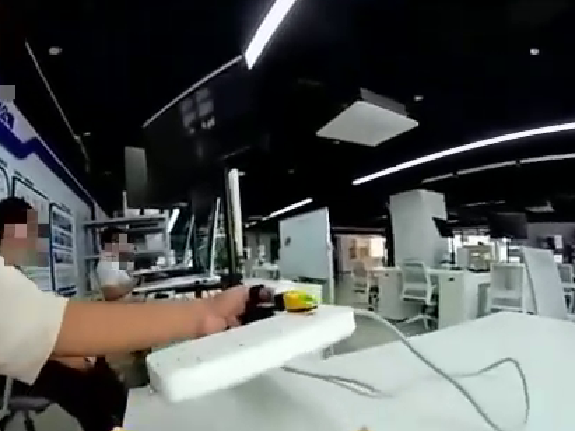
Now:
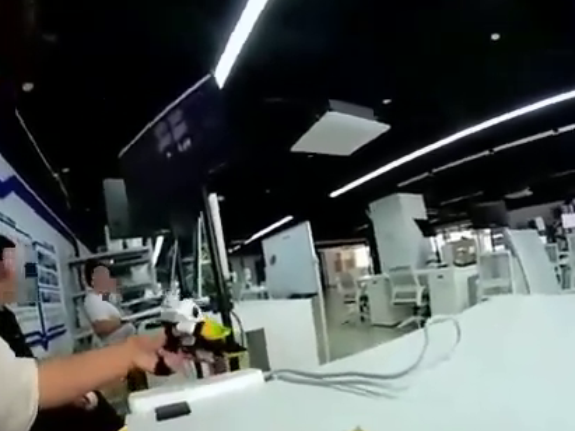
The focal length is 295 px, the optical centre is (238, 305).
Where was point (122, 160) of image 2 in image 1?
[146, 130]
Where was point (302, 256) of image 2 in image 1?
[317, 242]
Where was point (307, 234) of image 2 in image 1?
[324, 220]
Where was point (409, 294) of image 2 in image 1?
[419, 292]
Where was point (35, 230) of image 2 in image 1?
[53, 191]
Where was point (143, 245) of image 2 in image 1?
[160, 213]
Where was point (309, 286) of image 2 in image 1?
[321, 272]
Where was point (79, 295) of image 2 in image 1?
[91, 258]
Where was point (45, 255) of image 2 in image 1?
[61, 216]
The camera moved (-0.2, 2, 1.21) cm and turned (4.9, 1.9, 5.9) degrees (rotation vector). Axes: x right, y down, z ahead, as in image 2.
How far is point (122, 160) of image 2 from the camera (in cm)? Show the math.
In image 1: (146, 130)
Lens distortion: too large to triangulate
Depth by eye ≈ 109.1 cm
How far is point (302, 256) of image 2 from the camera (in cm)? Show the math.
In image 1: (317, 242)
Lens distortion: small
Without the rotation = (317, 242) rotated by (-4.9, -1.9, -5.9) degrees = (300, 261)
Parallax in y = 261 - 256 = 5 px, too small to triangulate
Depth by eye ≈ 242.6 cm
